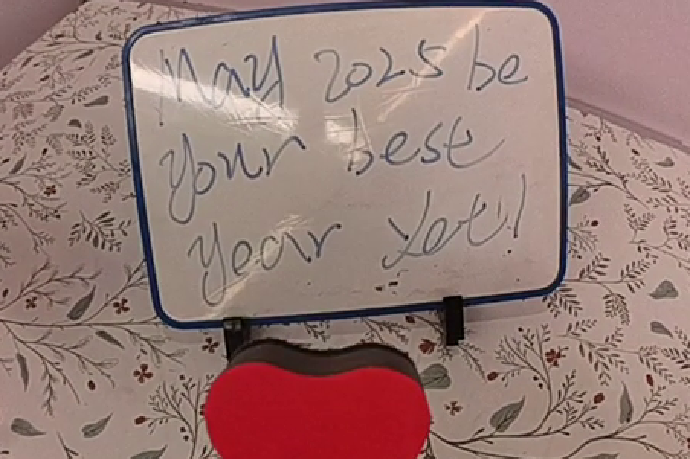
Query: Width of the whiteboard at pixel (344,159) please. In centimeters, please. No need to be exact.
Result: 21
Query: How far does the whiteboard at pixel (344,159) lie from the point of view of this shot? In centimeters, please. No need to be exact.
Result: 33
